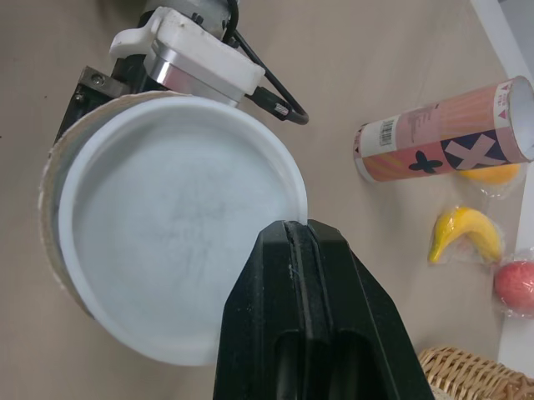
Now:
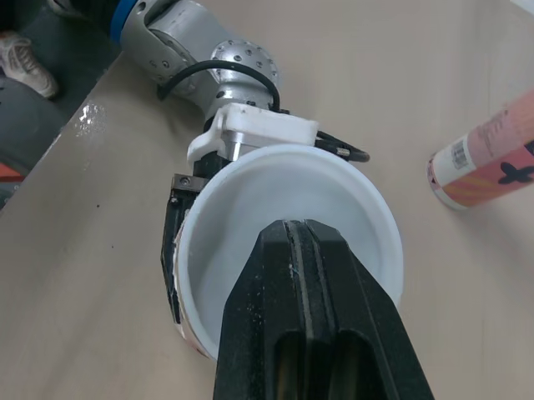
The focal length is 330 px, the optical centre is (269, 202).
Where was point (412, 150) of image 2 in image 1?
[348, 115]
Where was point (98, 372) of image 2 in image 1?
out of view
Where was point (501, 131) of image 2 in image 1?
[428, 122]
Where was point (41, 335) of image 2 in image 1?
out of view
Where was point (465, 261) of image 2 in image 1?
[361, 227]
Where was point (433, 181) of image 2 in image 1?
[357, 150]
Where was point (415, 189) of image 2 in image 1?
[340, 153]
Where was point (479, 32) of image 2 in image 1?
[437, 17]
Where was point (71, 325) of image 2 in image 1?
out of view
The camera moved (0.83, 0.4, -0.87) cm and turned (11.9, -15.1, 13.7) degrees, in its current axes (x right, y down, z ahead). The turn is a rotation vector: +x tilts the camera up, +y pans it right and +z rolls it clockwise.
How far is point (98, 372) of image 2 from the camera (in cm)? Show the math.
Match in image 1: out of view, so can't triangulate
Depth ≈ 19.2 cm
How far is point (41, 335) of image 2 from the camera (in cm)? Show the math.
Match in image 1: out of view, so can't triangulate
Depth ≈ 19.1 cm
